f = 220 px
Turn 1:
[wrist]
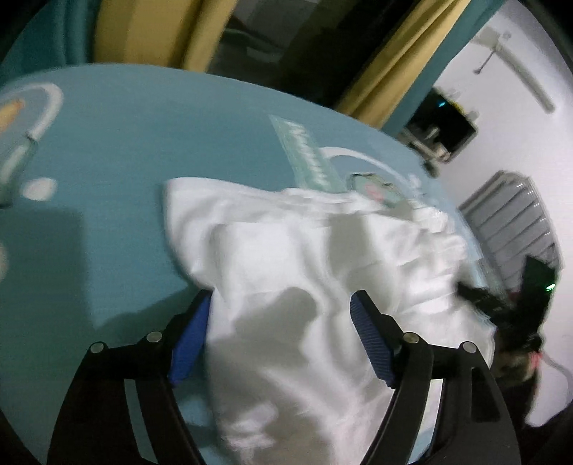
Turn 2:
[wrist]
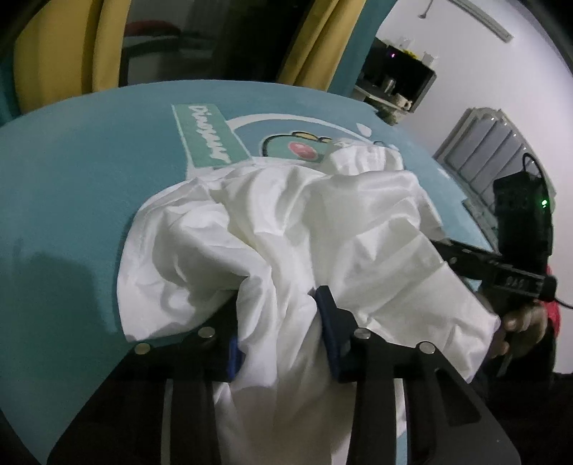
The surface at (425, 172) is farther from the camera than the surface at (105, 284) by 11.2 inches.
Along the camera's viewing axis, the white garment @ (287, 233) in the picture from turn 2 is 5.0 inches out.
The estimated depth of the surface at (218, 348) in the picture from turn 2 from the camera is 2.7 inches.
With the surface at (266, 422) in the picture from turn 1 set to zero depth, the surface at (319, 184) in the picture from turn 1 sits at 6.2 inches.
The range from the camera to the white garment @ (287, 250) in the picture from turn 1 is 6.1 inches.
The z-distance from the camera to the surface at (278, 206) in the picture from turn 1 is 7.0 inches.
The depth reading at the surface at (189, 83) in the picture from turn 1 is 10.0 inches.
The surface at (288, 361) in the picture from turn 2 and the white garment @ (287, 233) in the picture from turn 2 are 2.8 inches apart.
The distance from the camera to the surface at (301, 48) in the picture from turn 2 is 24.1 inches.
